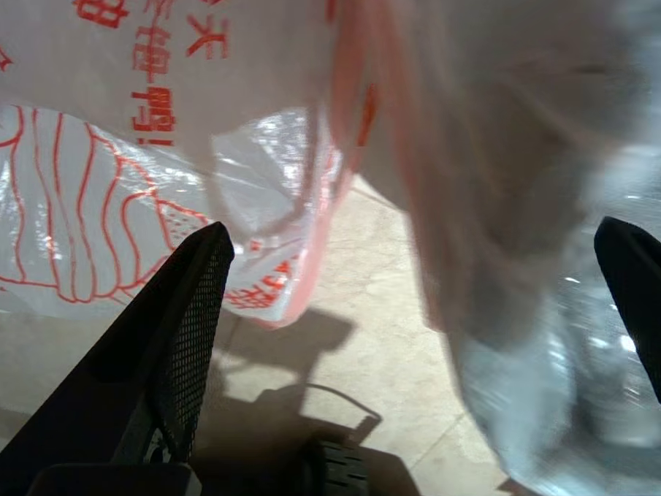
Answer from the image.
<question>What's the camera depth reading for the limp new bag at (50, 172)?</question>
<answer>309 millimeters</answer>
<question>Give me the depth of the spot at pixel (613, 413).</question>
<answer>218 millimeters</answer>
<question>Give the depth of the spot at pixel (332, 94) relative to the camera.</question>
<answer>321 millimeters</answer>
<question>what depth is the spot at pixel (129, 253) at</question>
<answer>318 millimeters</answer>
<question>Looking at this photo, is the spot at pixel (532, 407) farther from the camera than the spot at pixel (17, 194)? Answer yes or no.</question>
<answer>No</answer>
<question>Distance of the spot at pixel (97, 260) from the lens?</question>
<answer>327 millimeters</answer>
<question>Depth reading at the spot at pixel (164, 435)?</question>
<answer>100 millimeters</answer>
